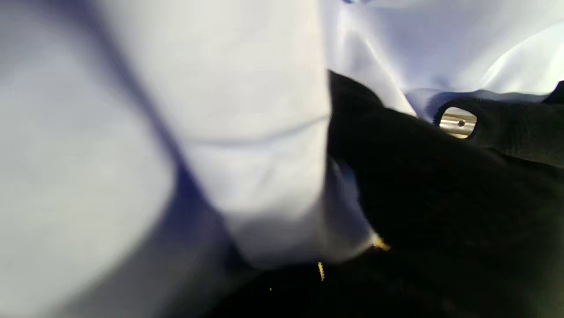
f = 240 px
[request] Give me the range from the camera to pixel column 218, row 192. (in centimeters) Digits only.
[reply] 8.4
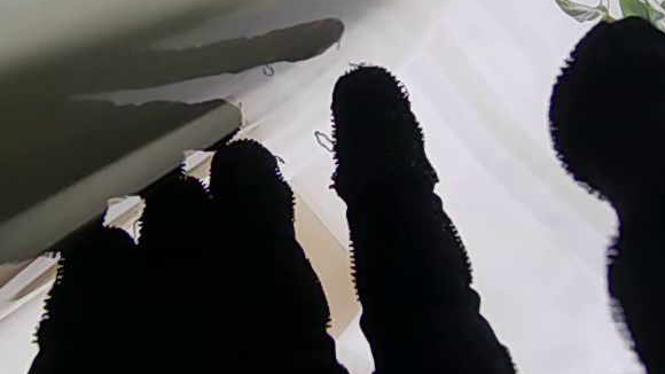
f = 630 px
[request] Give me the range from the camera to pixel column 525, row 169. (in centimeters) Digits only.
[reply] 72.2
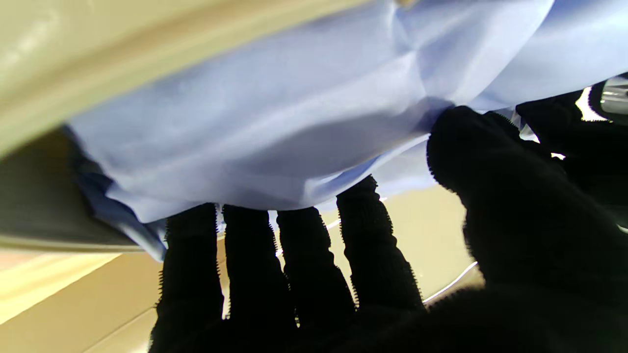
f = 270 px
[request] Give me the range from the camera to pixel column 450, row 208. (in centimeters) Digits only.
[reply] 34.6
